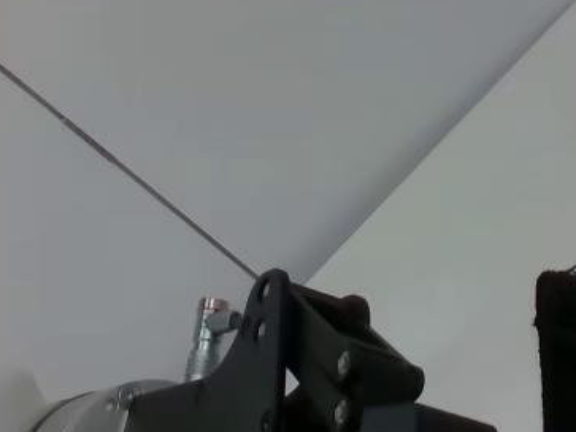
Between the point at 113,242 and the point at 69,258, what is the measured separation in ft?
0.106

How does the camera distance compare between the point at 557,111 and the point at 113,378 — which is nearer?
the point at 557,111

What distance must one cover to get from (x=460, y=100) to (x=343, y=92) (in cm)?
9.7

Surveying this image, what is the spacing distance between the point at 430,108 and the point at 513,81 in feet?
0.217

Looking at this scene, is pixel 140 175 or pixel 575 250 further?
pixel 140 175

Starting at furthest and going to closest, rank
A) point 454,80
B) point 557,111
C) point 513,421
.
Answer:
point 454,80 → point 557,111 → point 513,421

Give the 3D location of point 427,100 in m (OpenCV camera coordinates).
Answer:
(0.107, -0.088, 0.728)

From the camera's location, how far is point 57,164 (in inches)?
26.07

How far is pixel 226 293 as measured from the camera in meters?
0.734

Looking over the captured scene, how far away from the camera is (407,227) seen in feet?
2.216

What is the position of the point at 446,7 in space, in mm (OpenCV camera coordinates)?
(117, -155, 704)

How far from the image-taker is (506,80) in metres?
0.708

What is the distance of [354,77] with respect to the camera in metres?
0.703

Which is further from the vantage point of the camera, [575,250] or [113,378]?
[113,378]

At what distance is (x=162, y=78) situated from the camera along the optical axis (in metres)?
0.661

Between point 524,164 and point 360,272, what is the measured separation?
13.9 centimetres

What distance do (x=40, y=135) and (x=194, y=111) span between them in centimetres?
10.5

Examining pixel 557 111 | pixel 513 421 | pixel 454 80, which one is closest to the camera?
pixel 513 421

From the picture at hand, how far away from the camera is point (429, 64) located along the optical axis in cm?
71.7

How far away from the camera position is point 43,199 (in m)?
0.668

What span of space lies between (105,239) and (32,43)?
14.7cm

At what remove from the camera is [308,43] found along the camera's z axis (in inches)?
26.88

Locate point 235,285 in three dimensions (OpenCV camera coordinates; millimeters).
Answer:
(-40, 52, 734)
